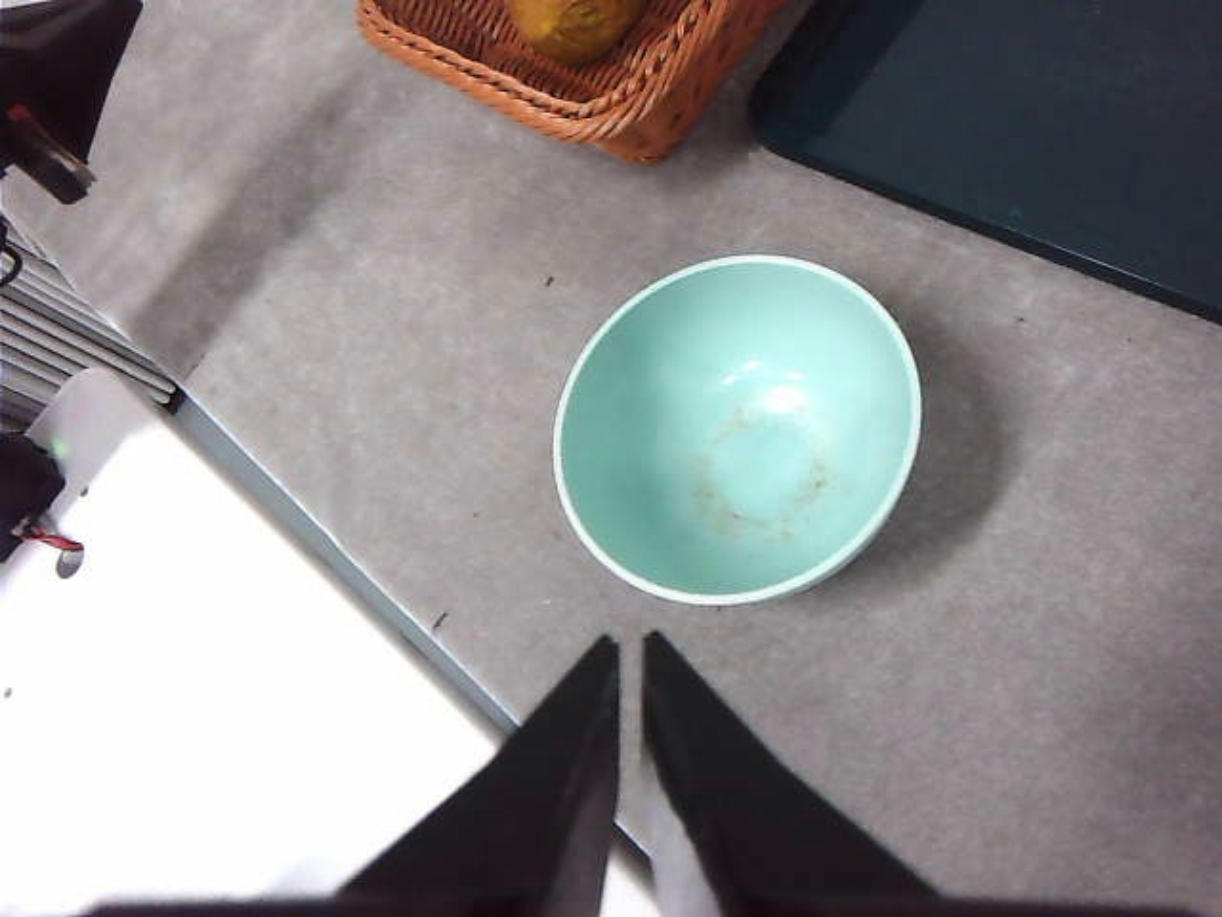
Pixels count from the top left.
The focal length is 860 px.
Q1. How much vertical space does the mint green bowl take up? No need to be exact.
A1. 6 cm.

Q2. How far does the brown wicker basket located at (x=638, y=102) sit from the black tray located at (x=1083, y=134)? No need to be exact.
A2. 16 cm.

